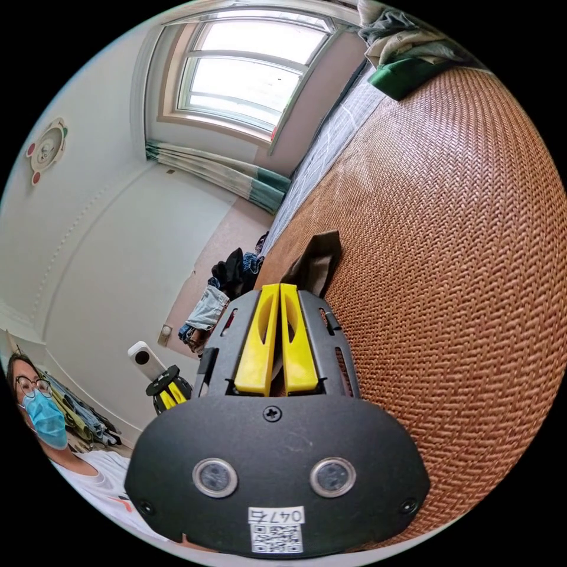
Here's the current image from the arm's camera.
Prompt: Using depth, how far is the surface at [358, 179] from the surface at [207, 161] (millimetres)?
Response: Approximately 2710 millimetres.

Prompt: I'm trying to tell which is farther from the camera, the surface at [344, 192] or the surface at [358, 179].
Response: The surface at [344, 192].

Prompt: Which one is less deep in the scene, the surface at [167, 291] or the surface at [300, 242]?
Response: The surface at [300, 242].

